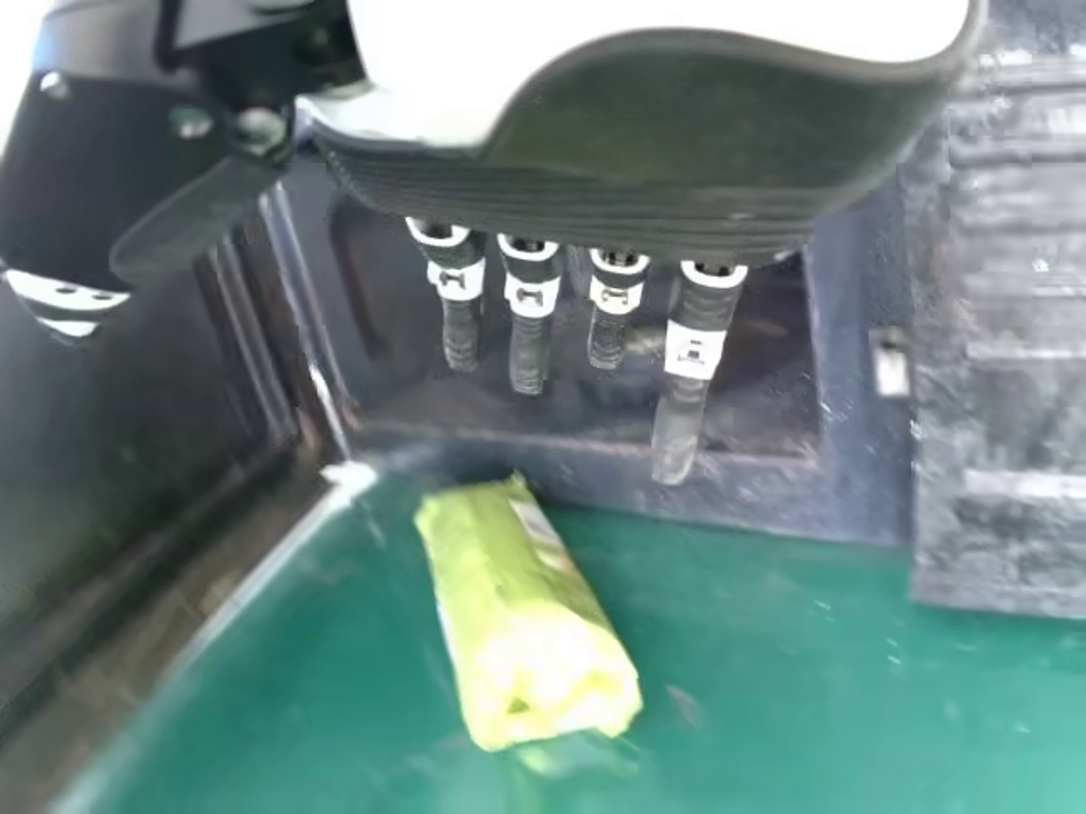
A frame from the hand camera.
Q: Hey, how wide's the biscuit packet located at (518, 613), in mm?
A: 54 mm
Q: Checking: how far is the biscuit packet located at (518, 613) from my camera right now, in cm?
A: 18.5 cm
